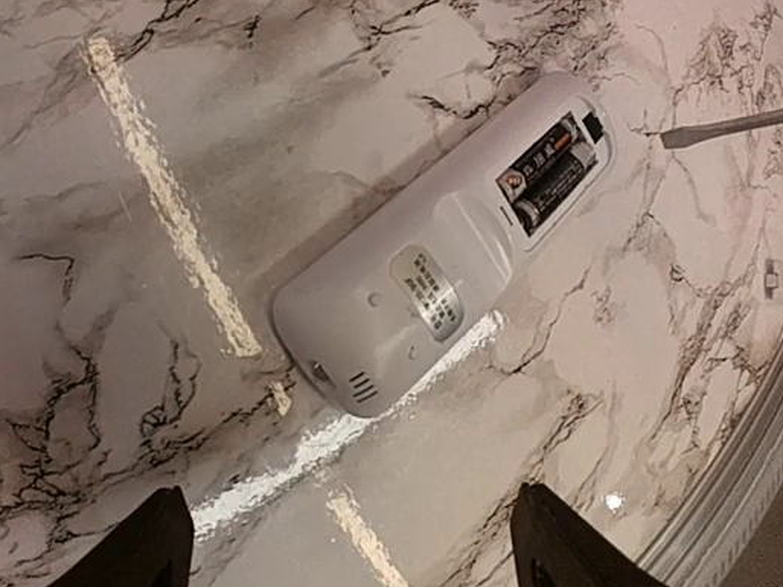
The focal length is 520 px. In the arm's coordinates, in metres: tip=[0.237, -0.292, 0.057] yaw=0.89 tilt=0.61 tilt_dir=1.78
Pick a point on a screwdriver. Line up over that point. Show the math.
Screwdriver: pixel (677, 139)
Where the gripper would land: (280, 443)
Offset right in the picture ≈ 0.202 m
Offset up in the picture ≈ 0.111 m
Picture right, in the arm's axes = (cos(yaw), sin(yaw)) = (cos(0.89), sin(0.89)) = (0.629, 0.777)
Picture up, in the arm's axes = (-sin(yaw), cos(yaw)) = (-0.777, 0.629)
Move = offset right × picture right + offset up × picture up = 0.202 × (0.629, 0.777) + 0.111 × (-0.777, 0.629) = (0.041, 0.227) m
Target = tip + move = (0.237, -0.292) + (0.041, 0.227) = (0.278, -0.065) m
Distance to move = √(0.041² + 0.227²) = 0.231 m
Lined up already (within 0.02 m)? 0.231 ≥ 0.02, so no
